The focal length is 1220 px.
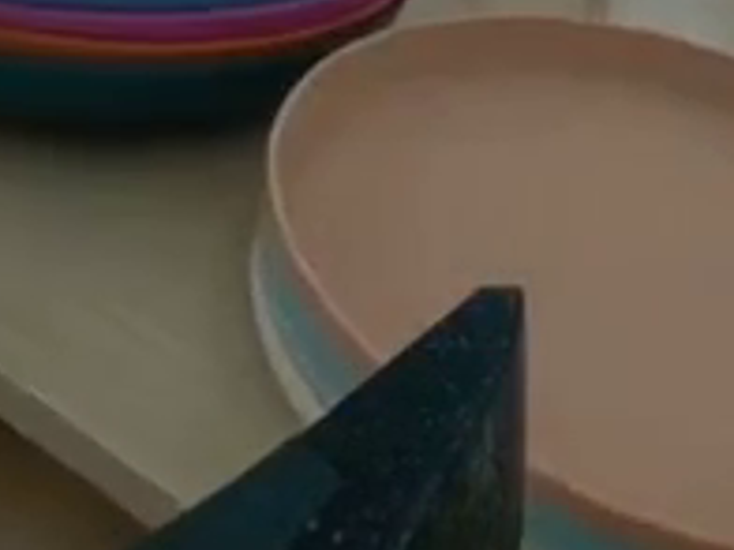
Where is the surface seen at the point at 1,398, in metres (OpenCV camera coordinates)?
(-0.067, 0.022, 0.248)

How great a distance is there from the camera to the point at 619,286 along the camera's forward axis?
0.946 ft

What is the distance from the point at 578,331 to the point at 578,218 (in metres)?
0.042

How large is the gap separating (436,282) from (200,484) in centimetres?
6.9

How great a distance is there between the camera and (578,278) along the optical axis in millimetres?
287

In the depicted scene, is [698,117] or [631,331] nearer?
[631,331]

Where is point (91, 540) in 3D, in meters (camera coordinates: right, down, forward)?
(-0.054, 0.054, 0.268)

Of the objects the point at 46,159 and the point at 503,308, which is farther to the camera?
the point at 46,159

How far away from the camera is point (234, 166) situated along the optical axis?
0.312m

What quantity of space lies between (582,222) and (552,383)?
2.40 inches

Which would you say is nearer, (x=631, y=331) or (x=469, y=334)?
(x=469, y=334)

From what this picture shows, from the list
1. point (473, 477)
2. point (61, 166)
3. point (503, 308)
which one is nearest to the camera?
point (473, 477)

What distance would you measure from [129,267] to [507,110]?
4.21 inches

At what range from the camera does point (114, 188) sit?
29.8cm

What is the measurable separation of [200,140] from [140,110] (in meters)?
0.020

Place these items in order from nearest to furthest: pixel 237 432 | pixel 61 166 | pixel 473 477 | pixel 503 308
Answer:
pixel 473 477
pixel 503 308
pixel 237 432
pixel 61 166

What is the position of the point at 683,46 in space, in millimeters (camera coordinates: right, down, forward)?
(89, -64, 331)

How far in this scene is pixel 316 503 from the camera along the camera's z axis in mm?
69

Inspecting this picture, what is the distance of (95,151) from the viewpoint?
1.009 feet

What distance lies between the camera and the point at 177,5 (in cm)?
28.7

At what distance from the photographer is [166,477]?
0.759 ft

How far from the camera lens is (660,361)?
27.0cm
